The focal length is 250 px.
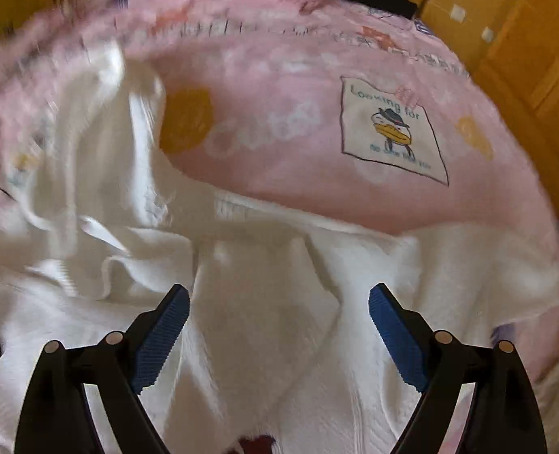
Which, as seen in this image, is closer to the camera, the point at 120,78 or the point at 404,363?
the point at 404,363

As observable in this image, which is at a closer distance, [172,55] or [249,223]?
[249,223]

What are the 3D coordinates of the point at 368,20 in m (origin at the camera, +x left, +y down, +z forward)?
(-0.273, -0.626, 0.519)

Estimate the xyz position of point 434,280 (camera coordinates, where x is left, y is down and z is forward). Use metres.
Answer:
(-0.154, 0.055, 0.209)

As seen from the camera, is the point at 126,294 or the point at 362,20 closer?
the point at 126,294

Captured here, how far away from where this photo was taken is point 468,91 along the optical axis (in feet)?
1.494

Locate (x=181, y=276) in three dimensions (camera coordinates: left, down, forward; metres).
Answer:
(0.072, 0.037, 0.171)

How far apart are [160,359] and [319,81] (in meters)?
0.384

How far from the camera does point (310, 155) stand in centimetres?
26.4

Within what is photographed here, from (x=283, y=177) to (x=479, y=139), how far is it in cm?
44.0

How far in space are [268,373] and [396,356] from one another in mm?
119

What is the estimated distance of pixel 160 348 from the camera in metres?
0.079

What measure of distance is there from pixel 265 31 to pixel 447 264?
1.686ft

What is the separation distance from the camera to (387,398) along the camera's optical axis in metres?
0.162

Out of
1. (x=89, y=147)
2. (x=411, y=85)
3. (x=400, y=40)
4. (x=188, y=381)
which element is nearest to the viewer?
(x=188, y=381)

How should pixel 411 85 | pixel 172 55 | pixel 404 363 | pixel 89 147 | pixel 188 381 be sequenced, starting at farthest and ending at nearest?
pixel 411 85 → pixel 172 55 → pixel 89 147 → pixel 188 381 → pixel 404 363

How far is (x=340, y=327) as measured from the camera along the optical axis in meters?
0.188

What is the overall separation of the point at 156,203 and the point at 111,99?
164 mm

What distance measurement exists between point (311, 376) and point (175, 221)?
0.164 meters

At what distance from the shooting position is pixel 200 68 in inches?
12.18

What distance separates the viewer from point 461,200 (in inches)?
10.96

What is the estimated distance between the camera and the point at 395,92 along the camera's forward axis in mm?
356

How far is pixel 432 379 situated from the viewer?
52mm
